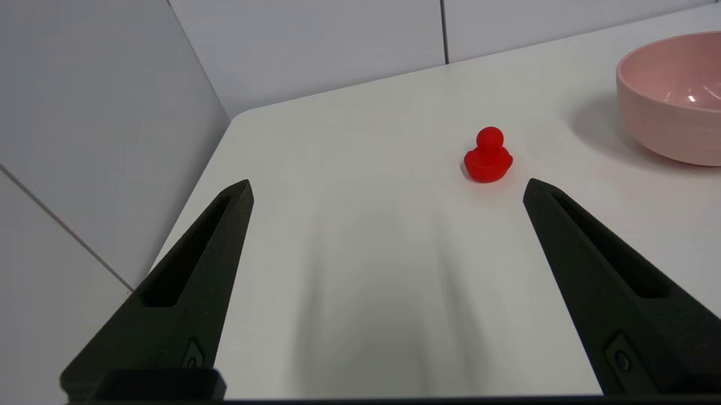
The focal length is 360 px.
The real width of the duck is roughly 1.5 inches.
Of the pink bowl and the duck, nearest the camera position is the pink bowl.
